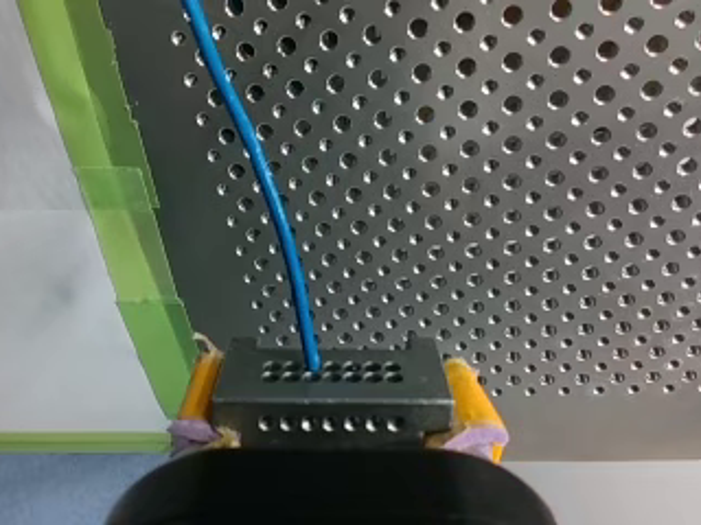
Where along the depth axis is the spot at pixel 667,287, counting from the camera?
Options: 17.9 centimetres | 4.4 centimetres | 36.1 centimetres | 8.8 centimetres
36.1 centimetres

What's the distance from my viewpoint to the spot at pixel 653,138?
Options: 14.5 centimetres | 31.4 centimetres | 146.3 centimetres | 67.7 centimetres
31.4 centimetres

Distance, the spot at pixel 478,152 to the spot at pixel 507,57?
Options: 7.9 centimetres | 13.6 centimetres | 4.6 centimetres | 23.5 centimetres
4.6 centimetres

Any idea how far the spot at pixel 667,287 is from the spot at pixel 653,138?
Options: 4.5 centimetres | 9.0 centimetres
9.0 centimetres

